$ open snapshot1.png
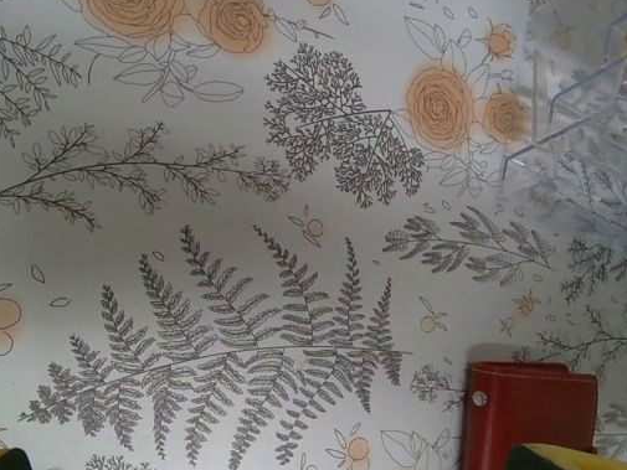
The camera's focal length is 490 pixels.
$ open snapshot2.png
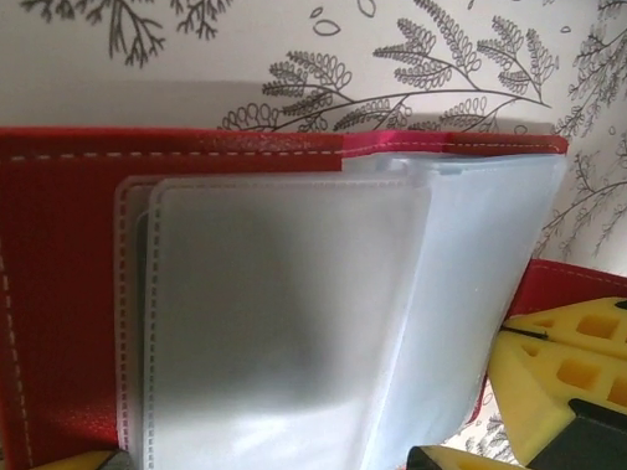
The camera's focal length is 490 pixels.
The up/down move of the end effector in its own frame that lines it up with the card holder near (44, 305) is 38 millimeters up.
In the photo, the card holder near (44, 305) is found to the left of the gripper.
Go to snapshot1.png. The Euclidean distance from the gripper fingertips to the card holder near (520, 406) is 179 millimeters.
